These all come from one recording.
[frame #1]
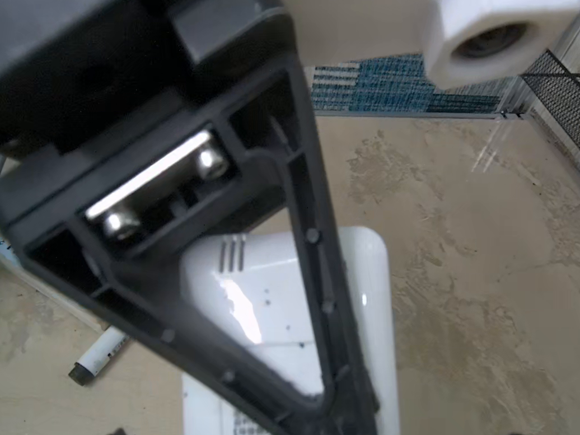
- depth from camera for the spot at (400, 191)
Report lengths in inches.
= 17.7
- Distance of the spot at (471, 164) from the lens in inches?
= 19.7
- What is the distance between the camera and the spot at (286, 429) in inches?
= 3.1
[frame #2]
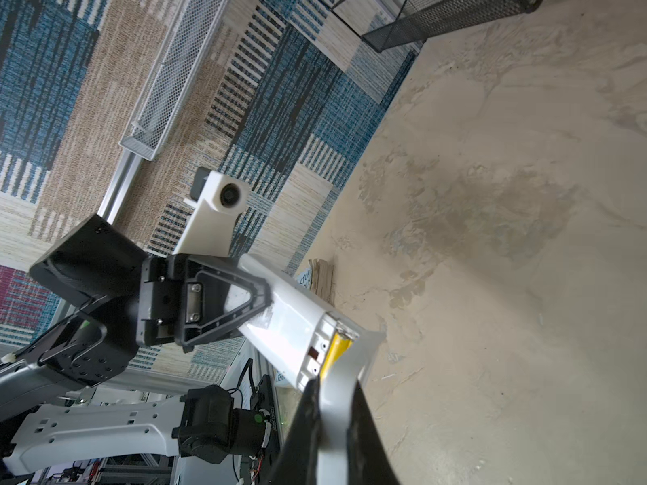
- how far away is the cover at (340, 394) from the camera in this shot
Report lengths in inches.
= 3.1
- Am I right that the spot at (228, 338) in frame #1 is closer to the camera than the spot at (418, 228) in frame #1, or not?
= yes
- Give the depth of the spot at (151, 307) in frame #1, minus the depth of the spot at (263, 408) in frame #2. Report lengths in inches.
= -17.7
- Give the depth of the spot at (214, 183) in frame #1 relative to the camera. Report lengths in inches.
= 3.2
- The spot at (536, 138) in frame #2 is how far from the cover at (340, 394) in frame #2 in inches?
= 12.8
